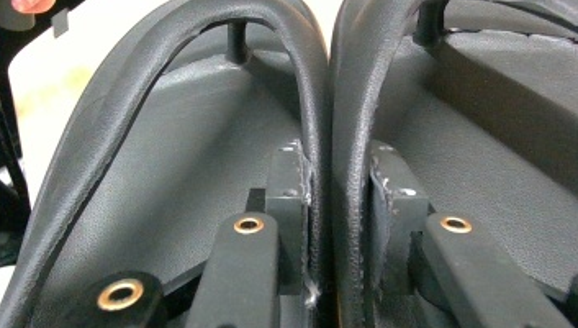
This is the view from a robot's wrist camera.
Say which is more distant from the camera: pixel <177, 264> or pixel <40, 94>. -> pixel <40, 94>
please estimate depth for pixel <110, 268>
Measure in m. Roughly is fine. -> 0.16 m
Compute the depth of pixel <87, 258> in camera coordinates. Measure in m. Roughly is fine. -> 0.16 m
What is the Euclidean distance between pixel <110, 268> and pixel <441, 248> in m? Roughly is fine. -> 0.15 m
Depth to pixel <526, 238>, please. Measure in m. Roughly is fine. -> 0.13 m
Tell me which of pixel <441, 248> and pixel <477, 168> sits nearer to the lens. -> pixel <441, 248>
